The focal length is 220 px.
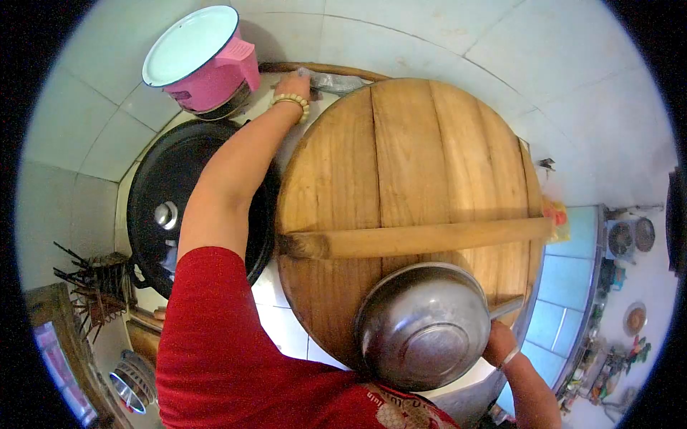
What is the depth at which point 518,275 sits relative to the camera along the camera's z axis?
39.1cm

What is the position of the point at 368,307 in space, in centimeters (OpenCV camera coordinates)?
(2.6, 12.0, 29.2)

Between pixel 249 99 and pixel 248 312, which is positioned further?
pixel 249 99

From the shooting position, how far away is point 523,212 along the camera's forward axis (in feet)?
1.287

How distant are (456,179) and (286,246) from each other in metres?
0.303

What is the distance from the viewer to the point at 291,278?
1.000 ft

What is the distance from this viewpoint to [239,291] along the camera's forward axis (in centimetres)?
19.7

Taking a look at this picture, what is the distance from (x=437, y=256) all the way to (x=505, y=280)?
0.208m

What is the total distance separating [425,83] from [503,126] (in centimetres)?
22.1

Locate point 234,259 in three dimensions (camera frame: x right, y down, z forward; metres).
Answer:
(-0.112, 0.036, 0.190)

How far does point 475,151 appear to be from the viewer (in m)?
0.364

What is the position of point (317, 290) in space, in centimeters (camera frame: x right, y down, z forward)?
(-4.8, 10.0, 30.7)

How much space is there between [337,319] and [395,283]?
0.104 m

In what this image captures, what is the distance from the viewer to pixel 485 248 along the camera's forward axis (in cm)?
36.0

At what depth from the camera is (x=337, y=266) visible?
31.6 cm

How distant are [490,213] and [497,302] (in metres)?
0.203

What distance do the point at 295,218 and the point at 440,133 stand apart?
0.289m

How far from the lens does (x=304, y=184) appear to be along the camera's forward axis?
304 millimetres

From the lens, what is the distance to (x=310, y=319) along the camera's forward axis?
12.07 inches
